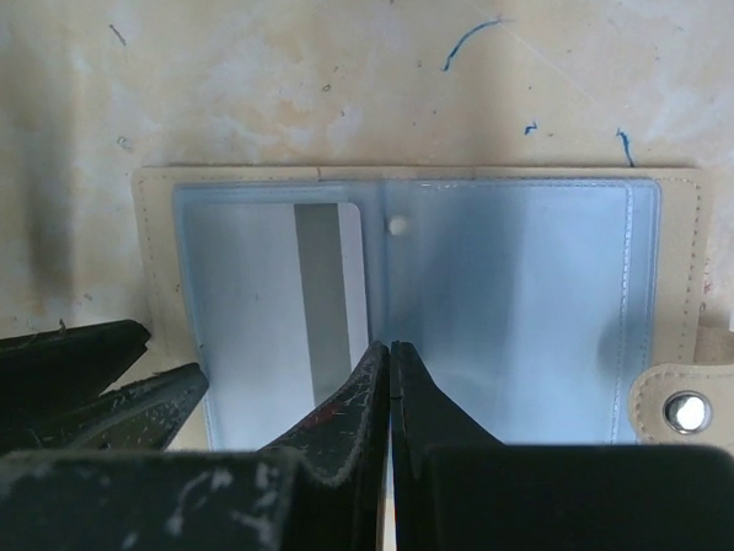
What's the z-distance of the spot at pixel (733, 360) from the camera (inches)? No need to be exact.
5 inches
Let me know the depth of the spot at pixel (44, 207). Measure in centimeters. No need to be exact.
18 centimeters
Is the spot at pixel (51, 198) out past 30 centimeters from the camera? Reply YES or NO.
NO
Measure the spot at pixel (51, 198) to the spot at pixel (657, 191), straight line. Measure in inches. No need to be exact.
7 inches
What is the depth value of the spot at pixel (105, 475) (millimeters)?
34 millimeters
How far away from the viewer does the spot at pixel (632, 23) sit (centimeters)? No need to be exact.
12 centimeters
